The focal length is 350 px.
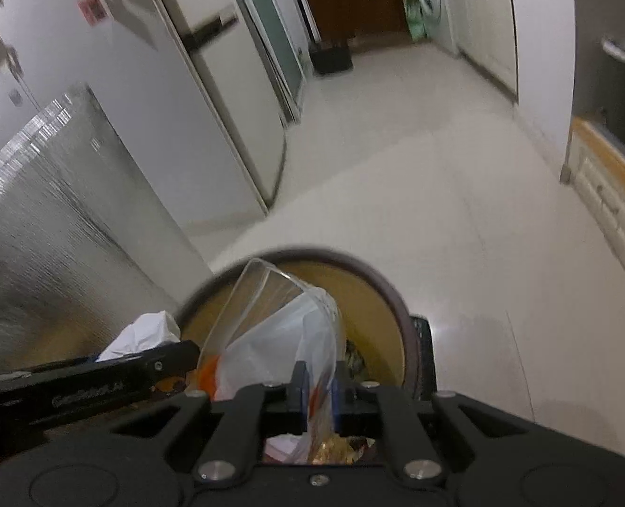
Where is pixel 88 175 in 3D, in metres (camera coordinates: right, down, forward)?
(-0.279, -0.104, 0.368)

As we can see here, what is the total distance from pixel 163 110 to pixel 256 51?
2.130 ft

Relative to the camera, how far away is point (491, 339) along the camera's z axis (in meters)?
0.719

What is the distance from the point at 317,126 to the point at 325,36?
56.27 inches

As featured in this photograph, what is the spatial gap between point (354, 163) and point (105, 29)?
1.022m

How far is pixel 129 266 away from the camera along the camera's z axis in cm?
40.3

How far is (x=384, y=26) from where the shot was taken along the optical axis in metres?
2.409

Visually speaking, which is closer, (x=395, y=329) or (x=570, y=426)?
(x=395, y=329)

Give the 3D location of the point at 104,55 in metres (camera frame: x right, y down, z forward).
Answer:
(-0.617, -0.605, 0.789)

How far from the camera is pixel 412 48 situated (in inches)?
85.69

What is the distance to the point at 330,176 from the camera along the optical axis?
52.14 inches

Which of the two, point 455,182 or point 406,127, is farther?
point 406,127

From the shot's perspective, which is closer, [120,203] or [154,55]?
[120,203]

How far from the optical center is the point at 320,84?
2.072 m

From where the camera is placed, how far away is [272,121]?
144.9cm

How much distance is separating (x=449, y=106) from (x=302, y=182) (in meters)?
0.799

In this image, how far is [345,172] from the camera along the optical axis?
1.315 meters
